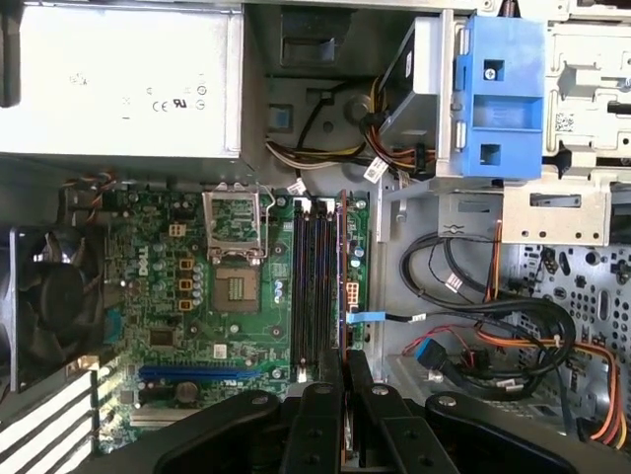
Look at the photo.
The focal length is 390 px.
Let me check the distance from the surface at (474,317) to the blue drive bracket located at (497,93). Reply in plain English. Around 7.8 inches, point to point.
Please report the distance between the lens and the surface at (365,336). Reply in plain English. The camera is 14.6 inches from the surface at (365,336).
3 inches — is the blue drive bracket located at (497,93) closer than that to the camera? no
Estimate the camera's range to the surface at (484,113). Reply in plain English. Maybe 8.1 inches.
Please give distance of the surface at (484,113) from the surface at (365,336). Reply in plain English. roughly 9.1 inches
